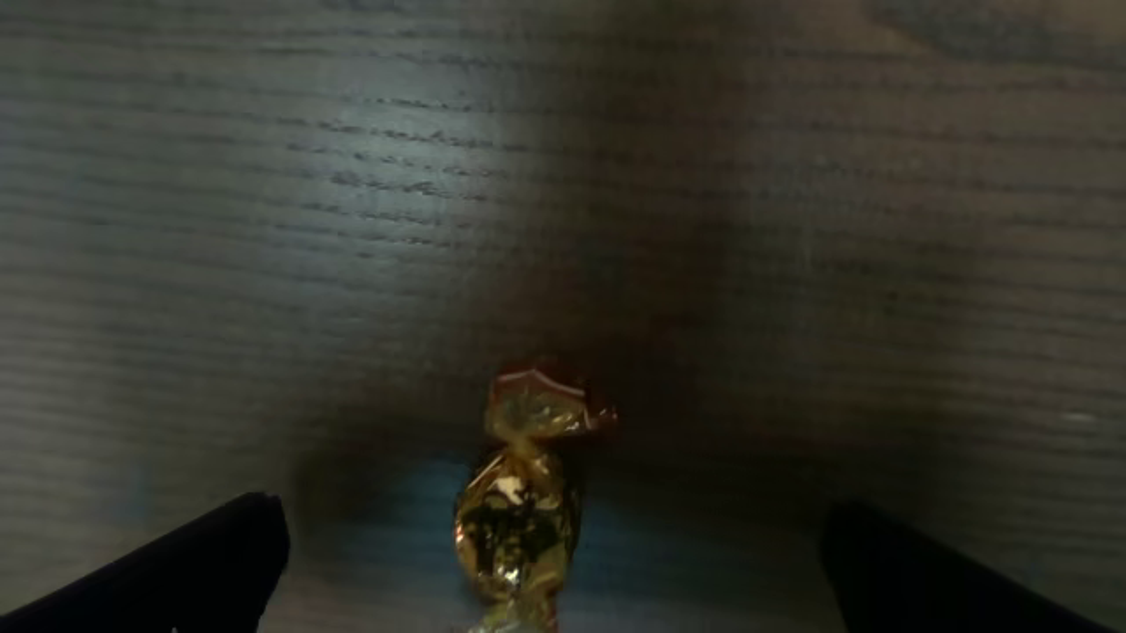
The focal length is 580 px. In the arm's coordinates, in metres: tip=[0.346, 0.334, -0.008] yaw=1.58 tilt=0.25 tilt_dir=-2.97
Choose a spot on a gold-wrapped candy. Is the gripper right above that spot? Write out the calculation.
Gold-wrapped candy: at (525, 496)
Going straight down, the gripper lands at: (561, 498)
Gap right in the picture ≈ -0.005 m
Gap up in the picture ≈ 0.005 m
Picture right, in the arm's axes = (cos(yaw), sin(yaw)) = (cos(1.58), sin(1.58)) = (-0.009, 1.000)
Picture up, in the arm's axes = (-sin(yaw), cos(yaw)) = (-1.000, -0.009)
Move = gap right × picture right + gap up × picture up = -0.005 × (-0.009, 1.000) + 0.005 × (-1.000, -0.009) = (-0.005, -0.005) m
Goal = tip + move = (0.346, 0.334) + (-0.005, -0.005) = (0.341, 0.329) m
Distance to move = √((-0.005)² + (-0.005)²) = 0.007 m
Lined up (within 0.02 m)? 0.007 < 0.02, so yes
